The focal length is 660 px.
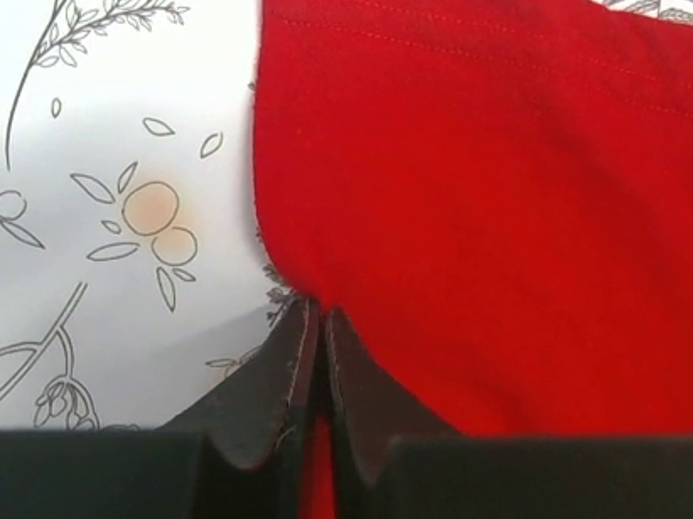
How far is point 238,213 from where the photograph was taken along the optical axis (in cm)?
14.8

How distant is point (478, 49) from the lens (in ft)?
0.492

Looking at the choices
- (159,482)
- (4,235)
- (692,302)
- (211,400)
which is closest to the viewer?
(159,482)

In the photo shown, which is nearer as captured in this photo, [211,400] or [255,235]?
[211,400]

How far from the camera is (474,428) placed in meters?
0.160

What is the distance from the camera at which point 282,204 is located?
0.148 m

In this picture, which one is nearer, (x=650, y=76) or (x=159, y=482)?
(x=159, y=482)

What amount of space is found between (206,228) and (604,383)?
10.2 centimetres

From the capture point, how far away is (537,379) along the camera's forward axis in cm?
15.9

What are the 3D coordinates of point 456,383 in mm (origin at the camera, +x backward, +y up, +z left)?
(-158, -29, -26)

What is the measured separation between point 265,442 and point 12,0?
116 millimetres

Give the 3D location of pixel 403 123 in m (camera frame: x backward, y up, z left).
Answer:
(-0.151, 0.031, -0.013)

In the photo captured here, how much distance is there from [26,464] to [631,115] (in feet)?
0.516

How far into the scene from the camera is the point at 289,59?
0.145m

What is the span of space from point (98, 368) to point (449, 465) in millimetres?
130

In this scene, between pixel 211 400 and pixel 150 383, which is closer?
pixel 211 400

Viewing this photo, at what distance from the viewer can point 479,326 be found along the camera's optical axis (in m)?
0.155

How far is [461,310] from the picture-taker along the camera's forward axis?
6.06 inches

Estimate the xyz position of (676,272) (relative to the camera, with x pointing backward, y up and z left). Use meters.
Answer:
(-0.162, -0.003, -0.080)

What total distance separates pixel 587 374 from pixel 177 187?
10.6cm

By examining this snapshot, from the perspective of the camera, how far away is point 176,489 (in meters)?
0.032

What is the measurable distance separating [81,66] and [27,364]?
0.067 meters

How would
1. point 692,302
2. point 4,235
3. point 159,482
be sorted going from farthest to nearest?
1. point 692,302
2. point 4,235
3. point 159,482
